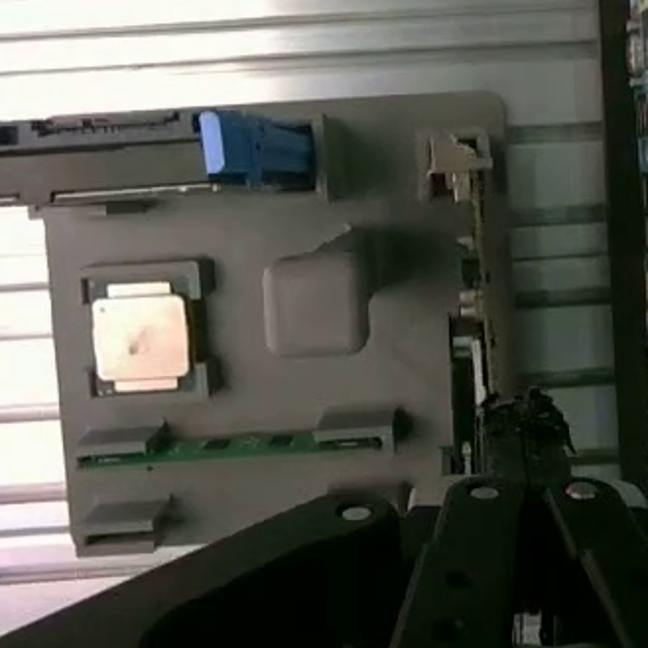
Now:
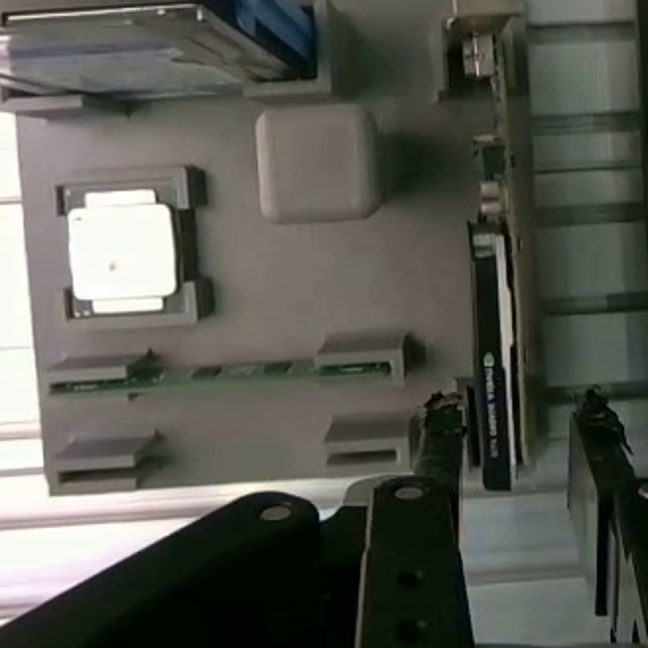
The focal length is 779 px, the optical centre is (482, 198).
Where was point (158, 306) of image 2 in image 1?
[173, 385]
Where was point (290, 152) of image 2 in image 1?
[291, 301]
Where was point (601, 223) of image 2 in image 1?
[574, 305]
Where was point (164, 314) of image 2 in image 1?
[178, 392]
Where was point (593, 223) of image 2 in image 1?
[567, 305]
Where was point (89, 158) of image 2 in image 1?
[110, 252]
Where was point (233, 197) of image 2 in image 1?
[239, 284]
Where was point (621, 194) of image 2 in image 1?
[591, 279]
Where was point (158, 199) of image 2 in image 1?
[173, 290]
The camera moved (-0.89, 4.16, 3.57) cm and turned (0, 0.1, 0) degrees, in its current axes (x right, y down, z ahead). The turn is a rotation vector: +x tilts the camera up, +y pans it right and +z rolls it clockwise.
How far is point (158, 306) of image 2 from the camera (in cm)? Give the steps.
Same point in image 1: (173, 385)
Lens distortion: small
Without the rotation = (173, 385) rotated by (0, -0.1, 0) degrees = (171, 385)
Shift in y = 385 - 306 = 79 px
Pixels from centre = 385 - 198 = 187 px
Depth = (focal length · move down - pixels from centre · move ahead) / shift = (779 · 4.16 - 187 · 3.57) / 79 = (3240.64 - 667.59) / 79 = 2573.05 / 79 = 32.6 cm
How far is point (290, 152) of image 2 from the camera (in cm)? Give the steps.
Same point in image 1: (291, 301)
Lens distortion: small
Without the rotation = (291, 301) rotated by (0, -0.1, 0) degrees = (290, 301)
Shift in y = 301 - 152 = 149 px
Pixels from centre = 301 - 198 = 103 px
Depth = (focal length · move down - pixels from centre · move ahead) / shift = (779 · 4.16 - 103 · 3.57) / 149 = (3240.64 - 367.71) / 149 = 2872.93 / 149 = 19.3 cm
